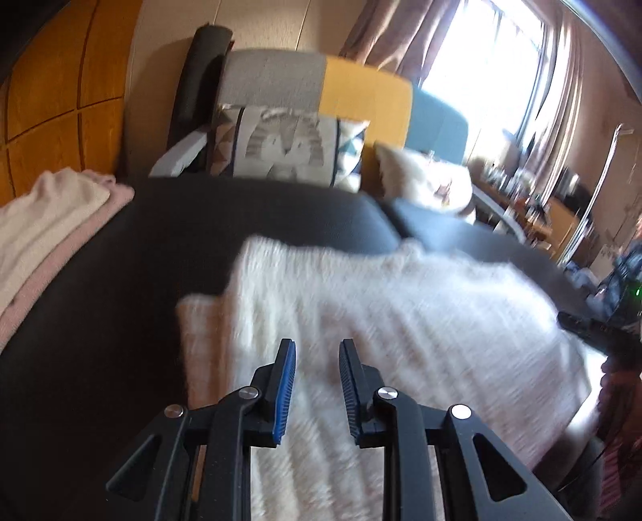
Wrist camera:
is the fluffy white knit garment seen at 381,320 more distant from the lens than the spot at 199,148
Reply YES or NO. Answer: NO
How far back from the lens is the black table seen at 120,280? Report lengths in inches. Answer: Maybe 7.1 inches.
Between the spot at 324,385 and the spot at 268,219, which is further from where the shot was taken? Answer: It would be the spot at 268,219.
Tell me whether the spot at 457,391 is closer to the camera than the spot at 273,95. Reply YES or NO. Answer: YES
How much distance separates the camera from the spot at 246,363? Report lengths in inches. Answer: The spot at 246,363 sits about 4.9 inches away.
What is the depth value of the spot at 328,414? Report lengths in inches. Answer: The spot at 328,414 sits about 4.6 inches away.
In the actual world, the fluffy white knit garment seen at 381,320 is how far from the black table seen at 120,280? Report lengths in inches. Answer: About 9.2 inches apart.
